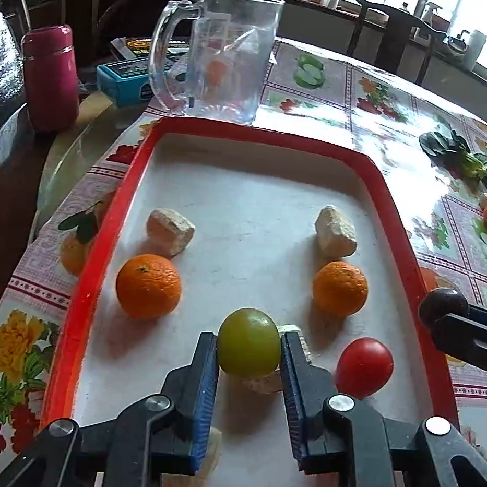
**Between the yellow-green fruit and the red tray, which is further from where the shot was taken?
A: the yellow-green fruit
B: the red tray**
B

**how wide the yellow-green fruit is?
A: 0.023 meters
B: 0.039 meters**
A

